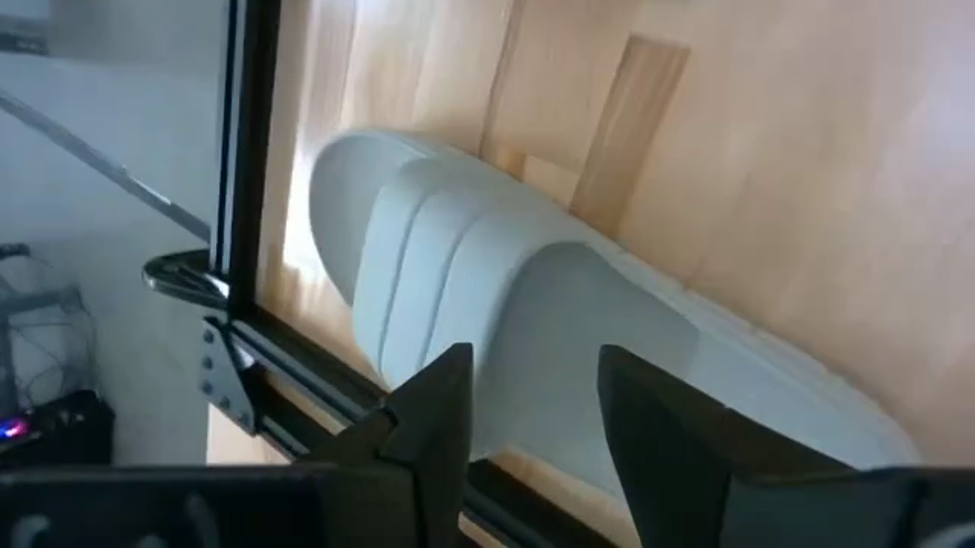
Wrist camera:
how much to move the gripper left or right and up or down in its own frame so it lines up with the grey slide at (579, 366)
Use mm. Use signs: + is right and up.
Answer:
24, -43
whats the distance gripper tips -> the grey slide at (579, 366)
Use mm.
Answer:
89
